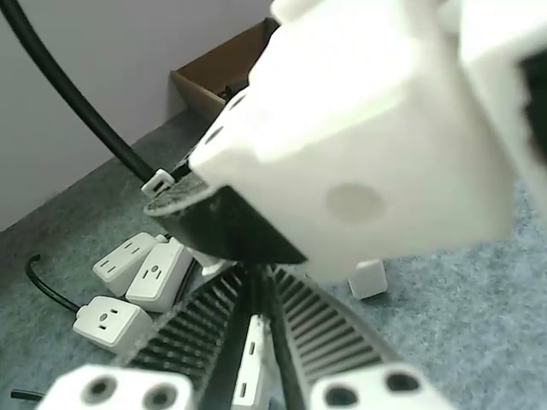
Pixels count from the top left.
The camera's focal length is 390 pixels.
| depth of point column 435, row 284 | 22.5 cm |
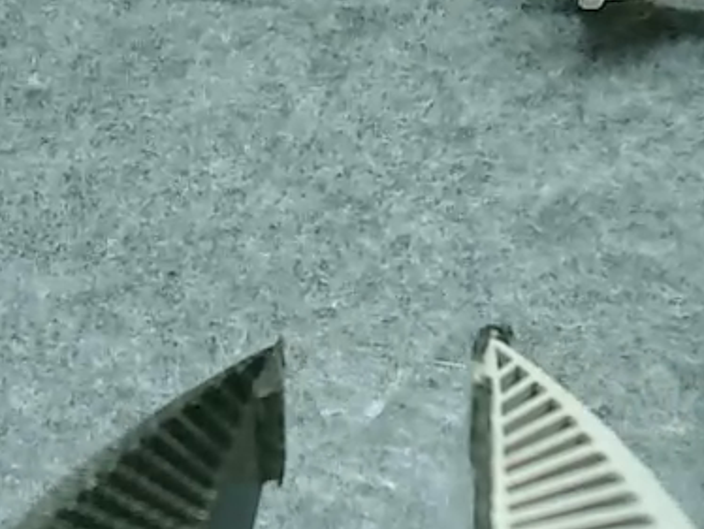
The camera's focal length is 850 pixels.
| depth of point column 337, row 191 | 20.3 cm |
